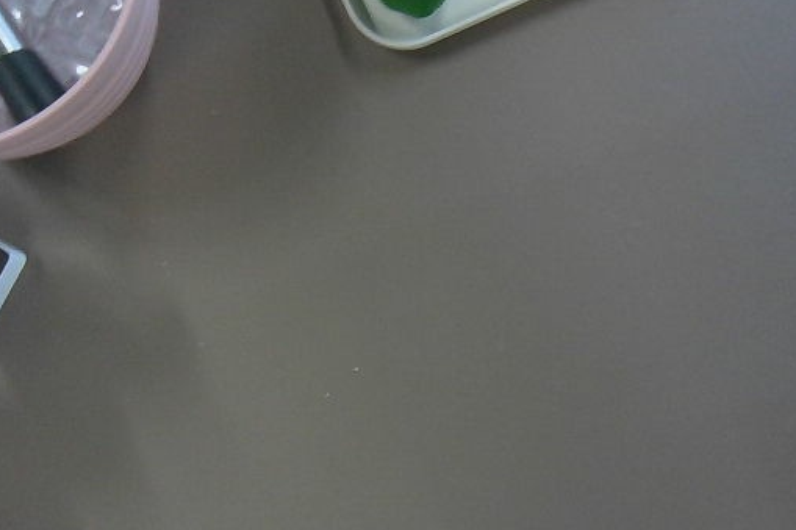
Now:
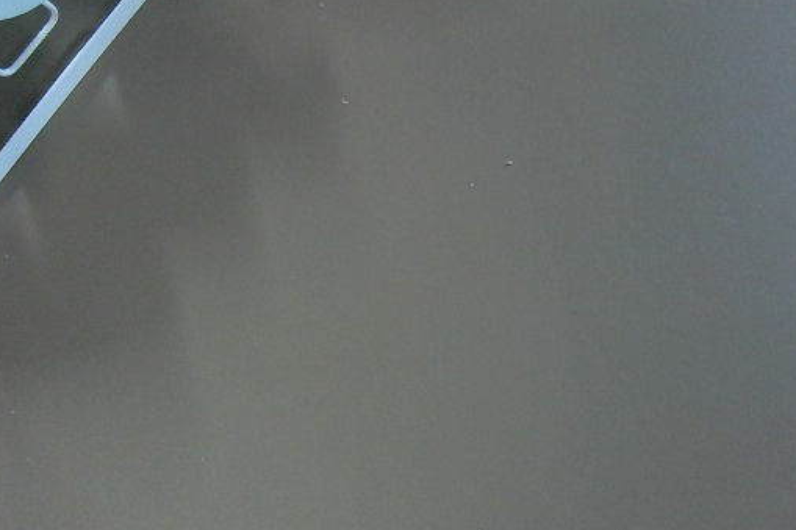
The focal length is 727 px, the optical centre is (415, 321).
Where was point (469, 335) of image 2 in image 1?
out of view
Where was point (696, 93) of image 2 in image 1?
[506, 275]
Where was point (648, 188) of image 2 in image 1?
[481, 368]
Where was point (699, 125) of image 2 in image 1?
[515, 304]
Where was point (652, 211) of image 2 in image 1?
[489, 388]
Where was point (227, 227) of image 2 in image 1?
[118, 474]
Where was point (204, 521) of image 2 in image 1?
out of view
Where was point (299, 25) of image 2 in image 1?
[148, 284]
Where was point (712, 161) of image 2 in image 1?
[532, 333]
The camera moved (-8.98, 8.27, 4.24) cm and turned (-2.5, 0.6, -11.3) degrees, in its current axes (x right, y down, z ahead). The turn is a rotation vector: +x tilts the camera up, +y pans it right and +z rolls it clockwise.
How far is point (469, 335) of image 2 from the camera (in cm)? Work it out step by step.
In image 1: out of view, so can't triangulate
Depth by eye ≈ 37.3 cm
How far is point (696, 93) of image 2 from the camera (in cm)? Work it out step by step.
In image 1: (506, 275)
Lens distortion: small
Corrected for the turn = (506, 275) rotated by (2.5, -0.6, 11.3) degrees = (509, 261)
Shift in x = 509 - 696 = -187 px
Pixels from centre = 509 - 415 = 94 px
Depth = (focal length * move right - pixels from centre * move ahead) / shift = (727 * (-8.98) - 94 * 4.24) / (-187) = (-6528.46 - 398.56) / (-187) = -6927.02 / (-187) = 37.0 cm
